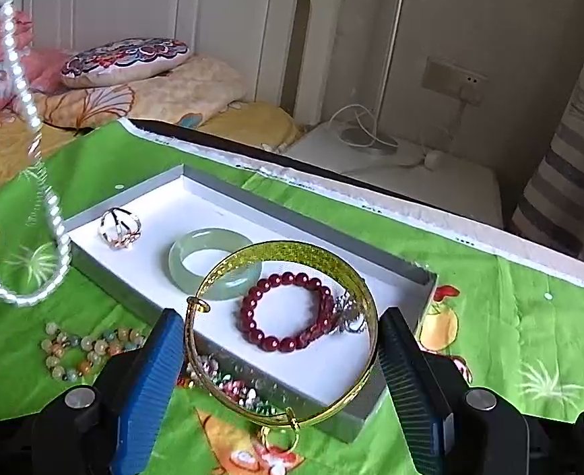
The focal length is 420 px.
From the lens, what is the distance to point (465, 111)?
102.2 cm

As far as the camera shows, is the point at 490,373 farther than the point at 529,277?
No

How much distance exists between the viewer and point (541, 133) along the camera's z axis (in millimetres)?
960

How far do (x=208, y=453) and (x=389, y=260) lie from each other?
22.6 cm

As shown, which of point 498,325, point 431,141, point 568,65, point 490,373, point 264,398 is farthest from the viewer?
point 431,141

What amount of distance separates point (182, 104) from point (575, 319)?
93.3 centimetres

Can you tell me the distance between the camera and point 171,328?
0.331 ft

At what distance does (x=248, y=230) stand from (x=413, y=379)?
33.5cm

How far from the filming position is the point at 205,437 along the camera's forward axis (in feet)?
0.76

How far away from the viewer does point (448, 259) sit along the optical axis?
423mm

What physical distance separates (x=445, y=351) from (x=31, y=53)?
4.487ft

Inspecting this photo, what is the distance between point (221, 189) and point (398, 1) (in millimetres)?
773

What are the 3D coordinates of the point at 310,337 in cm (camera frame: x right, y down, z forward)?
(1.4, 7.4, 29.9)

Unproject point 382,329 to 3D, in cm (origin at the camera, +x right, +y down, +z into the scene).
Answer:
(2.5, 2.5, 11.1)

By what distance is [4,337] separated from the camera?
0.25m

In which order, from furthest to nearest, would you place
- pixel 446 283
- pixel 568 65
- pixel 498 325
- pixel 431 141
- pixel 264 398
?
pixel 431 141, pixel 568 65, pixel 446 283, pixel 498 325, pixel 264 398

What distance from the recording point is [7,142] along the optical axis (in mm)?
837

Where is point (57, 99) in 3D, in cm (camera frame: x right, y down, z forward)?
(-63.3, -36.6, 94.6)

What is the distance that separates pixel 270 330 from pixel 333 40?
0.98m

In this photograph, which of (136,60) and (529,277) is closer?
(529,277)

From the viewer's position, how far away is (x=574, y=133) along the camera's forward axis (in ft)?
2.23

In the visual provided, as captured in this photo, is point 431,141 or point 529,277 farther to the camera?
point 431,141

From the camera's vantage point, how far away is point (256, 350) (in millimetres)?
292
